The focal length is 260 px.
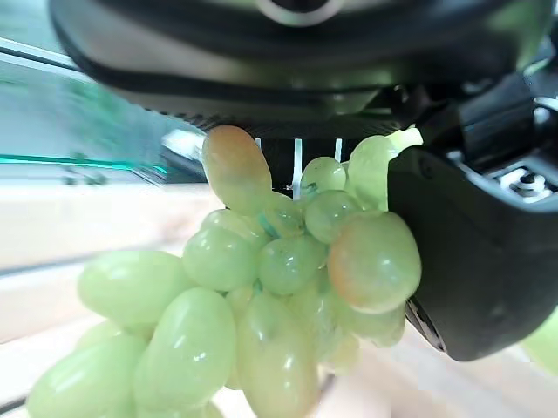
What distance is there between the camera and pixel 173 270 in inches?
2.93

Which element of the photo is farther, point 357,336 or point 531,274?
point 357,336

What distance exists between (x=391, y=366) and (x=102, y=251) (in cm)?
31.2

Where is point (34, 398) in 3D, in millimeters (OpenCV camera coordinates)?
(-62, 43, 61)

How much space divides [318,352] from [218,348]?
30mm

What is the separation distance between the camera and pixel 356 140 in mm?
92

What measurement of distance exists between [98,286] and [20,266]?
220 millimetres

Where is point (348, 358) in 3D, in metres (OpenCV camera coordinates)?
(0.018, 0.047, 0.088)

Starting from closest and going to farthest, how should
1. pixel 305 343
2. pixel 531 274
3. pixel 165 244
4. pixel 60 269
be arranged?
pixel 531 274
pixel 305 343
pixel 60 269
pixel 165 244

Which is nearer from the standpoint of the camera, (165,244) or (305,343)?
(305,343)

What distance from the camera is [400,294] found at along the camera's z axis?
2.59 inches

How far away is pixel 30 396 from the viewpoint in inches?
2.44

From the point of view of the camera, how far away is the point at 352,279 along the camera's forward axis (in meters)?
0.065

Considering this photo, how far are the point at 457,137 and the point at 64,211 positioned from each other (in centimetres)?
28.1

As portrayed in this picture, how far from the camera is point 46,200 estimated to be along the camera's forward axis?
0.686ft

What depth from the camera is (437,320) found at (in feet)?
0.243

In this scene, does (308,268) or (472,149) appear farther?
(308,268)

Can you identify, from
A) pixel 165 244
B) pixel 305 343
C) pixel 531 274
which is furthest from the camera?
pixel 165 244

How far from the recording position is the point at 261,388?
2.58 inches

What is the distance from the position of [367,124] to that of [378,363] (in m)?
0.289

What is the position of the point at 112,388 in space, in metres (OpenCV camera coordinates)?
(-0.044, 0.041, 0.063)

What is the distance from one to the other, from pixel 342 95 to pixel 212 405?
3.46 inches

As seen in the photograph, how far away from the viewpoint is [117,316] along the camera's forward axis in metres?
0.070
